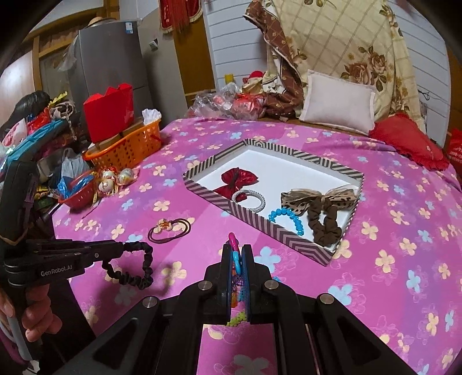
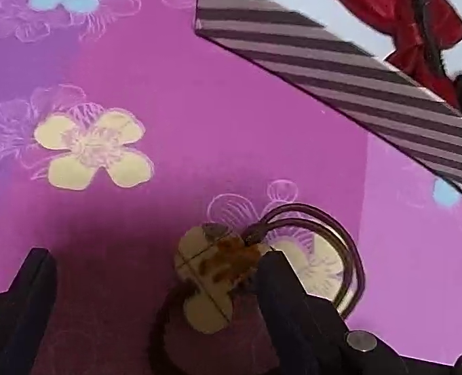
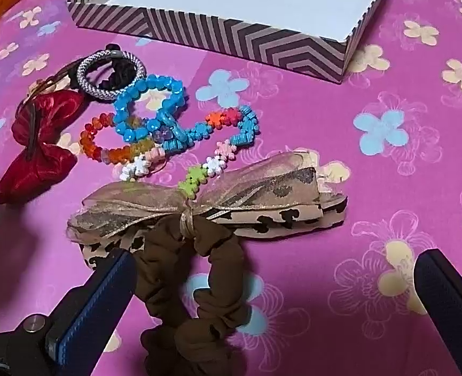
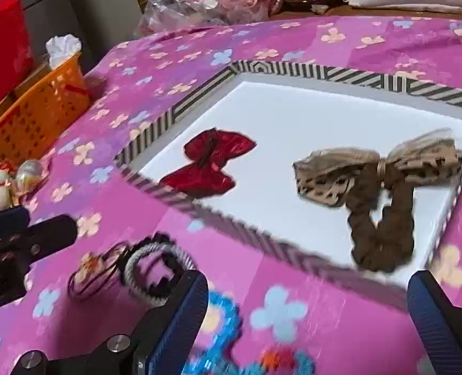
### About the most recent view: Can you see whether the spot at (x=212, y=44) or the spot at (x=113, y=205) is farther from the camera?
the spot at (x=212, y=44)

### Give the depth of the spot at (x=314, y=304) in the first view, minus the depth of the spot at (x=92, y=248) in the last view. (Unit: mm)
-262 mm

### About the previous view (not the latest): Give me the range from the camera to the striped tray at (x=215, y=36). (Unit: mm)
239 mm

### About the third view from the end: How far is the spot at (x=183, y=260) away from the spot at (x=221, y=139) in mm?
49 mm

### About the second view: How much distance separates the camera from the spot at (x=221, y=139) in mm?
157 mm

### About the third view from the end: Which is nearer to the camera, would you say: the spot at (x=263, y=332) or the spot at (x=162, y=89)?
the spot at (x=263, y=332)

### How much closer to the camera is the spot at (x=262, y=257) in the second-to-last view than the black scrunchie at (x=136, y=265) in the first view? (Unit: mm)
88 mm

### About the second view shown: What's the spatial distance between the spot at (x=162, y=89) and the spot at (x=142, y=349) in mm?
98 mm

